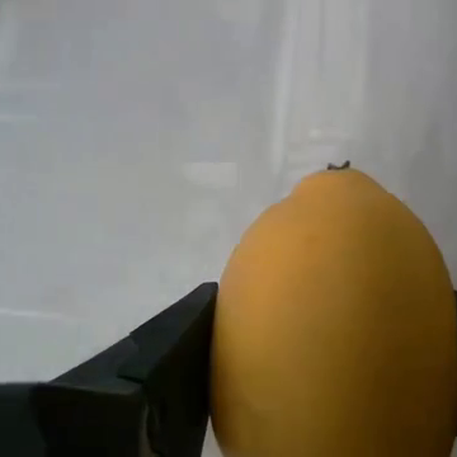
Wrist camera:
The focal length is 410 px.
Tell me how far the end effector's fingertips are from the yellow-orange egg-shaped fruit at (334, 316). Answer in centimeters.
Answer: 3.7
